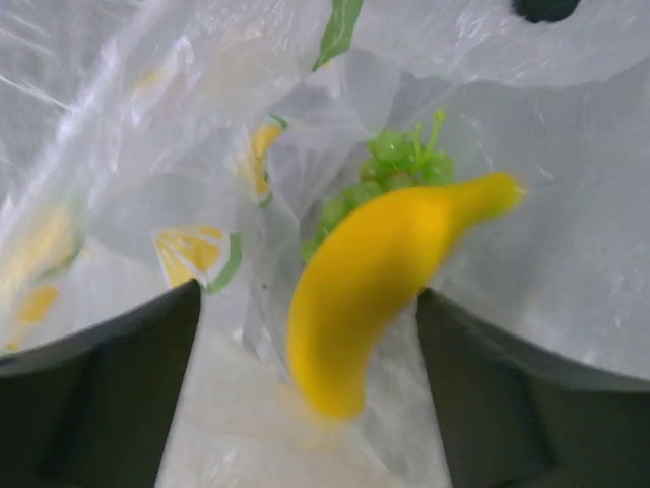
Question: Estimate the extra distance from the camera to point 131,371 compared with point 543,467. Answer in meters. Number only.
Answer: 0.031

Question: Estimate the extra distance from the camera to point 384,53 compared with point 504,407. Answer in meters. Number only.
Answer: 0.226

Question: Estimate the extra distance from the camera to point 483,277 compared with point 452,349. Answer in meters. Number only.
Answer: 0.158

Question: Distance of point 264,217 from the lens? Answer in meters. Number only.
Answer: 0.309

